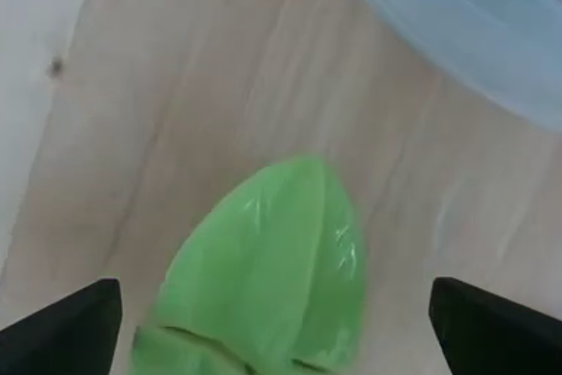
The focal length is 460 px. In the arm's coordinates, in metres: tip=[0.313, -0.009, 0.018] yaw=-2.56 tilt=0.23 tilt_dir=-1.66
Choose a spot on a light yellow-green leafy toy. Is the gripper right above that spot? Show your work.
Light yellow-green leafy toy: at (244, 347)
Going straight down, the gripper lands at: (280, 303)
Offset right in the picture ≈ -0.009 m
Offset up in the picture ≈ -0.008 m
Picture right, in the arm's axes = (cos(yaw), sin(yaw)) = (cos(-2.56), sin(-2.56)) = (-0.836, -0.549)
Picture up, in the arm's axes = (-sin(yaw), cos(yaw)) = (0.549, -0.836)
Move = offset right · picture right + offset up · picture up = -0.009 · (-0.836, -0.549) + (-0.008) · (0.549, -0.836) = (0.003, 0.012) m
Target = tip + move = (0.313, -0.009) + (0.003, 0.012) = (0.316, 0.003) m
Distance to move = √(0.003² + 0.012²) = 0.012 m
Lined up (within 0.02 m)? 0.012 < 0.02, so yes
